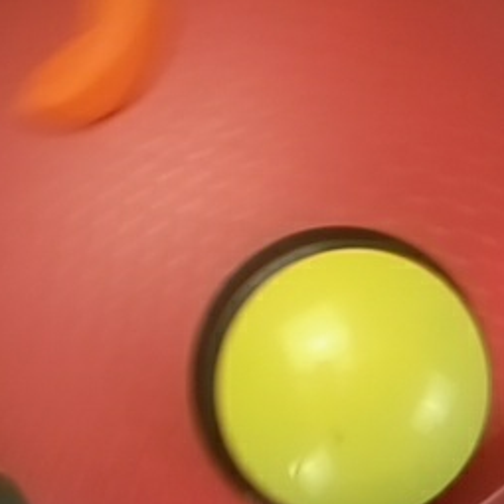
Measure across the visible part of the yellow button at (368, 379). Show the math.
Real size ≈ 7.8 cm
Endpoints: (196, 379), (491, 379)
Size in pixels = 491 − 196 = 295 px
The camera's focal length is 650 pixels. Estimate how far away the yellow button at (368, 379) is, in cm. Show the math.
Distance from the camera = focal length × real size ÷ size in pixels = 650 × 7.8 ÷ 295 = 17.2 cm
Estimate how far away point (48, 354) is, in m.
0.20
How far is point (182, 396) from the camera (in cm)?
19.7
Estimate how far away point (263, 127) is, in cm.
20.8
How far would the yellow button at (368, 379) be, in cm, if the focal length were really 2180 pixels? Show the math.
Distance from the camera = focal length × real size ÷ size in pixels = 2180 × 7.8 ÷ 295 = 57.6 cm
